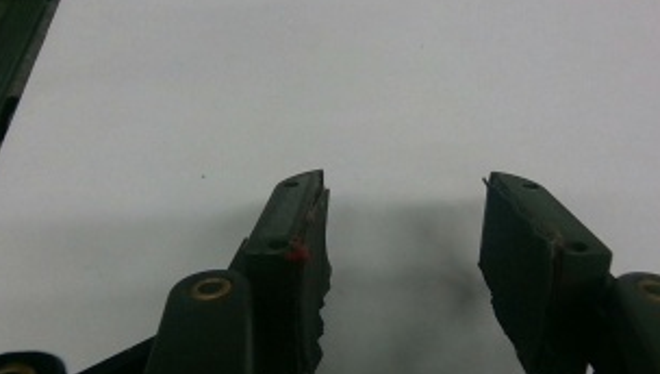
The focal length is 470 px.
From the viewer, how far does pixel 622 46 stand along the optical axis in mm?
167

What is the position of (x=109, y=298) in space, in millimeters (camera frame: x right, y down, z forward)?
(-48, 25, 106)

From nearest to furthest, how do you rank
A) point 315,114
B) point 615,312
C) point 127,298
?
point 615,312, point 127,298, point 315,114

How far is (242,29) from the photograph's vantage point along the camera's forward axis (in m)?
0.173

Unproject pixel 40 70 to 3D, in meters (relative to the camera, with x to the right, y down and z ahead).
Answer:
(-0.096, -0.038, 0.163)

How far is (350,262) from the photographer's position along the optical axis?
0.412ft

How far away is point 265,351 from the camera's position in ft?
0.242

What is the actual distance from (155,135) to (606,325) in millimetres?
127

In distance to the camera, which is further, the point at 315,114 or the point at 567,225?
the point at 315,114

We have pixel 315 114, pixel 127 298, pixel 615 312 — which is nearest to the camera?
pixel 615 312

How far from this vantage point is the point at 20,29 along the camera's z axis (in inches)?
46.29

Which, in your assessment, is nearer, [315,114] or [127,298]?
[127,298]

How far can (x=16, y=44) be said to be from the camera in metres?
1.147

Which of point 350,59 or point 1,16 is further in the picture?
point 1,16

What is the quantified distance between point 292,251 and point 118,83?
117mm

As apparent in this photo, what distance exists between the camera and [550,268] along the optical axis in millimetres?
69

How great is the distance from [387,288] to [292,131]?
55 mm

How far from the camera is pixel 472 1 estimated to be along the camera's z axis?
0.596ft

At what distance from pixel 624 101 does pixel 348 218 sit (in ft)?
0.343

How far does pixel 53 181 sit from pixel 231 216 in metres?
0.060

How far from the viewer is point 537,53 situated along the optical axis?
0.166 metres

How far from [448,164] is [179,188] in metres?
0.075

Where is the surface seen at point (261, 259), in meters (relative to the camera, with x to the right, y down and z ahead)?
(-0.010, 0.011, 0.071)
